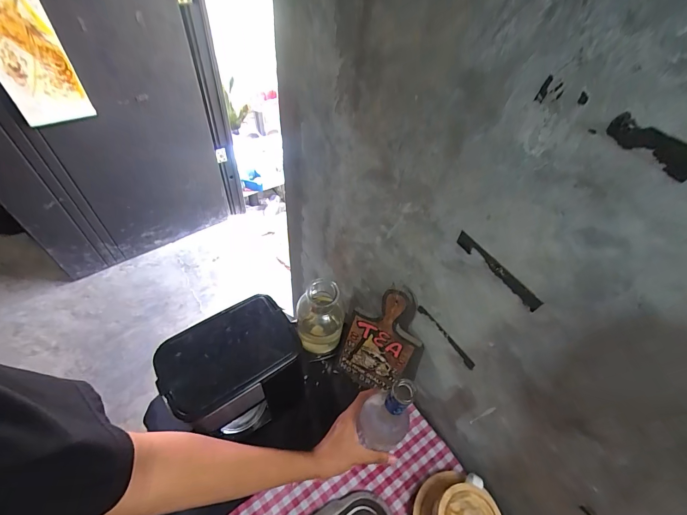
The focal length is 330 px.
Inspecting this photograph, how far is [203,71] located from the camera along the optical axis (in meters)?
1.14

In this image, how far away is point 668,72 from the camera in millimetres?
211

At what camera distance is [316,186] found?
0.72m

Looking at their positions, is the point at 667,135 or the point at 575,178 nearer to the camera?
the point at 667,135

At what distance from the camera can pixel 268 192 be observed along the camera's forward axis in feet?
8.67

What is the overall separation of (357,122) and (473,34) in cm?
24.4

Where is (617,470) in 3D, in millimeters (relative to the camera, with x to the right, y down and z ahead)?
(301, 235, 358)

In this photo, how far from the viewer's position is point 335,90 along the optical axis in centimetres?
56.0

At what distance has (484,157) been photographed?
347mm

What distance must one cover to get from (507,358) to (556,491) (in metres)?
0.21

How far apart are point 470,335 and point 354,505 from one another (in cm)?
38.1

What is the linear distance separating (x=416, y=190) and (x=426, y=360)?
0.33 meters

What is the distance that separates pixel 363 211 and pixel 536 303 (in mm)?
320

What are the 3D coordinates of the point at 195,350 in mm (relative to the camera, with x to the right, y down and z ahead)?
(-218, 136, 480)

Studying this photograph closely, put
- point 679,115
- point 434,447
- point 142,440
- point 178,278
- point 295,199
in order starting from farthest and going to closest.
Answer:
1. point 178,278
2. point 295,199
3. point 434,447
4. point 142,440
5. point 679,115

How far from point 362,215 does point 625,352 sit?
16.13 inches

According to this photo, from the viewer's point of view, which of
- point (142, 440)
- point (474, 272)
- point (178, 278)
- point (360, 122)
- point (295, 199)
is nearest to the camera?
point (142, 440)

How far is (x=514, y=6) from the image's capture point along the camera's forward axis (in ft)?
0.90

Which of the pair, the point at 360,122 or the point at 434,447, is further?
the point at 434,447

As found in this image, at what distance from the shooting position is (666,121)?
0.22 meters

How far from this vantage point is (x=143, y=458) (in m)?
0.33

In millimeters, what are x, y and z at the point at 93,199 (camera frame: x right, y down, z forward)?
(-1057, -246, 1376)

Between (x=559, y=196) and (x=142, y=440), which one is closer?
(x=559, y=196)
